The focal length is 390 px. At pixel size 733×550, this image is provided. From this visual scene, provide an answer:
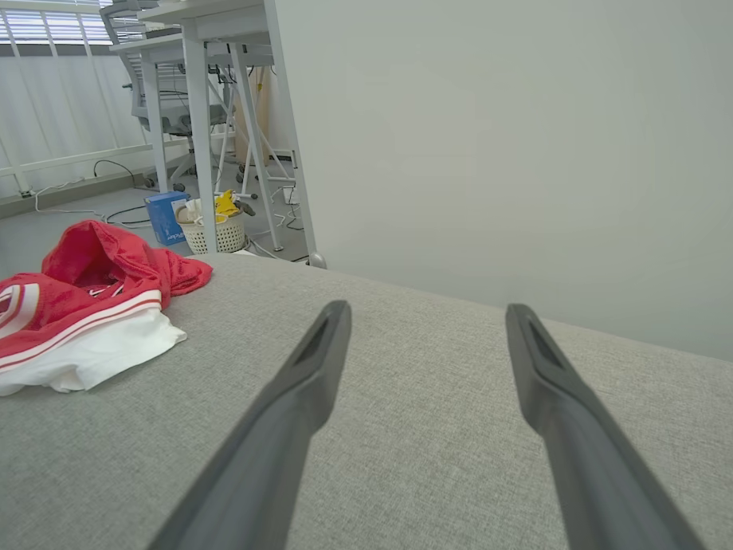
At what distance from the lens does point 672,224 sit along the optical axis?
0.422 meters

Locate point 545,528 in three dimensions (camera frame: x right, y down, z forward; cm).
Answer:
(8.5, 12.2, 17.5)

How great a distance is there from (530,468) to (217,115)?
2.898 metres

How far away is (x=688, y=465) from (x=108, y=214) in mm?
2718

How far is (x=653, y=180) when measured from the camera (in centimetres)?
41.9

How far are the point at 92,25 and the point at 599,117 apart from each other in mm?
3338

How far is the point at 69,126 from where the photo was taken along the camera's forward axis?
8.947ft

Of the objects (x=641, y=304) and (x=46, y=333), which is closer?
(x=46, y=333)

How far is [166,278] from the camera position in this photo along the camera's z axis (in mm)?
413

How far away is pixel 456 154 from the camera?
56.7 cm

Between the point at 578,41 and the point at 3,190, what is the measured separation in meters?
3.228

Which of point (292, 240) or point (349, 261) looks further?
point (292, 240)

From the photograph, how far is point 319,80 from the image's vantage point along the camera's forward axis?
2.212ft

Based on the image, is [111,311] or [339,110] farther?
[339,110]

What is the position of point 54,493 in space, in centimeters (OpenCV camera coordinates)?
(-17.9, 12.6, 23.7)

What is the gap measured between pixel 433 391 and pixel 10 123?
324.8 centimetres

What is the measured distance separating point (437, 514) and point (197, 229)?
1.546m

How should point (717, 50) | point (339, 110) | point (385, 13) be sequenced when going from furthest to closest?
point (339, 110)
point (385, 13)
point (717, 50)

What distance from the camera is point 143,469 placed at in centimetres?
24.3

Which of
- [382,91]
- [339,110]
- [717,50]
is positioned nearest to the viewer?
[717,50]

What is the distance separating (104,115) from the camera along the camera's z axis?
9.402 feet

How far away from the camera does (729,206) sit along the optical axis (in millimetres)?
380

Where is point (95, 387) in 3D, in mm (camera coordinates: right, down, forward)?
(-209, 88, 323)
